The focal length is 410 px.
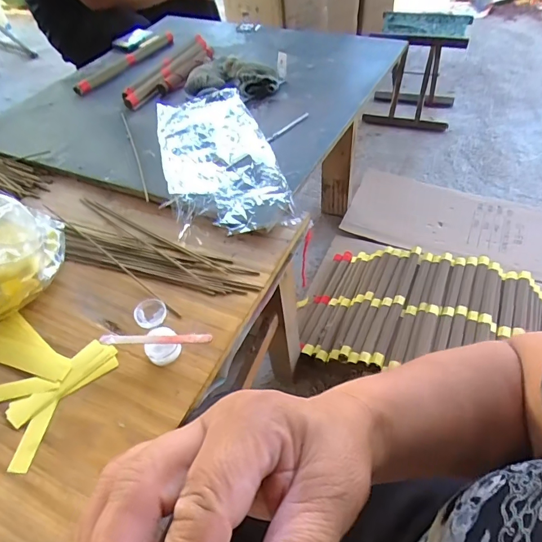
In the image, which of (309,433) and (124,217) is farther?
(124,217)

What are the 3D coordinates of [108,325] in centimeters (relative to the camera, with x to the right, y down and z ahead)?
(-19.6, 6.6, 49.9)

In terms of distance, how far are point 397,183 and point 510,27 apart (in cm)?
142.3

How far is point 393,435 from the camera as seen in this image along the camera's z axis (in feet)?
0.689

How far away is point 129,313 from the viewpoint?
506 millimetres

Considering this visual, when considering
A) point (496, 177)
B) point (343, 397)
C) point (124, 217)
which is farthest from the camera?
point (496, 177)

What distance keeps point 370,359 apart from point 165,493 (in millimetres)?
676

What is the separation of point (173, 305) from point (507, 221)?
1.015 meters

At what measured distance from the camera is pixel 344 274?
40.50 inches

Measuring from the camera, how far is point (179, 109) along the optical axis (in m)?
0.785

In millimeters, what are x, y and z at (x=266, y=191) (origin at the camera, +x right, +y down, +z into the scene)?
(-6, -117, 607)

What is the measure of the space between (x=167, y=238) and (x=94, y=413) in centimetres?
25.6

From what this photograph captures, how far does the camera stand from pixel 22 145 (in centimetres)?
80.0

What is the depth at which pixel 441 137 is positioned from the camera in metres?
1.452

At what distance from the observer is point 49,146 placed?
0.779m

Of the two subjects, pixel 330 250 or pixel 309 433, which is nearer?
pixel 309 433

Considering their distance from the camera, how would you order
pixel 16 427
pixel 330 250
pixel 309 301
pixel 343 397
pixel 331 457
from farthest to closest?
pixel 330 250, pixel 309 301, pixel 16 427, pixel 343 397, pixel 331 457

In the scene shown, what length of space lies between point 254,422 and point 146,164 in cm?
61.5

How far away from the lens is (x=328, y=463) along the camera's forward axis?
150 mm

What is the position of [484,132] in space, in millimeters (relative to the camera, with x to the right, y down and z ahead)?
(758, -493, 1469)

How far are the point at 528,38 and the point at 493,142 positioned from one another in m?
0.873

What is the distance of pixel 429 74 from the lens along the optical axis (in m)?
1.503

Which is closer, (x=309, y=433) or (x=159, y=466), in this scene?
(x=159, y=466)
